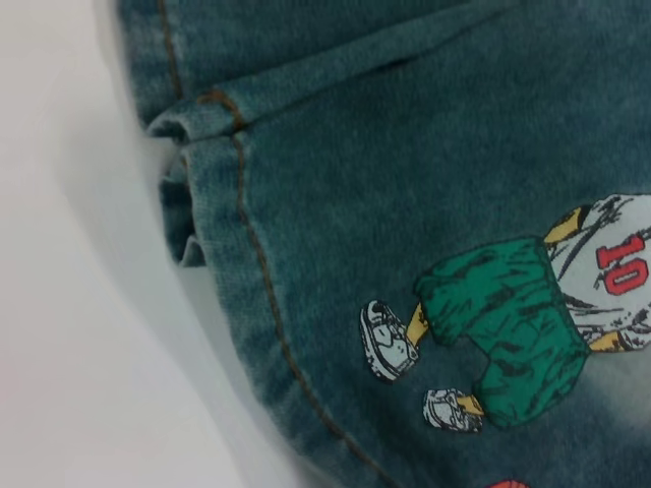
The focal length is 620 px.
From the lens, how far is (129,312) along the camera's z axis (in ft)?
0.586

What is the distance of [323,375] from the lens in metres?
0.189

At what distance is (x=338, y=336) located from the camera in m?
0.194

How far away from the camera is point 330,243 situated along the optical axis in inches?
7.58

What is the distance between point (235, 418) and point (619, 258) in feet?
0.517

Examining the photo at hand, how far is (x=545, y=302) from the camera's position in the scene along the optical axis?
0.225m

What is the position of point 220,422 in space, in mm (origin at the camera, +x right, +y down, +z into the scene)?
(-29, 52, 182)

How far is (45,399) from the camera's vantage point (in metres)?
0.168

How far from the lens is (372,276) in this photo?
7.92 inches

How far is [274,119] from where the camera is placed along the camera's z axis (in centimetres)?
18.2

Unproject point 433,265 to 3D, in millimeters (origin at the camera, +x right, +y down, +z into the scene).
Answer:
(39, 7, 212)

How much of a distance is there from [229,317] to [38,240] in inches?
2.24

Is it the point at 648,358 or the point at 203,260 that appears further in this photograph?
the point at 648,358

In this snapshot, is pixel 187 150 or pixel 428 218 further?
pixel 428 218

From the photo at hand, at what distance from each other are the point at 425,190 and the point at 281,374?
7.9 cm

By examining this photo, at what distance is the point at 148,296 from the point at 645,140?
0.638 ft

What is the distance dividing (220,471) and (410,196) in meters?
0.105

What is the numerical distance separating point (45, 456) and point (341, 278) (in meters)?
0.096

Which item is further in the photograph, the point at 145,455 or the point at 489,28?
the point at 489,28

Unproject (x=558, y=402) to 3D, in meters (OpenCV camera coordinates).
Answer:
(0.085, 0.055, 0.220)

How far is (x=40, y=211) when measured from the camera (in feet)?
0.575
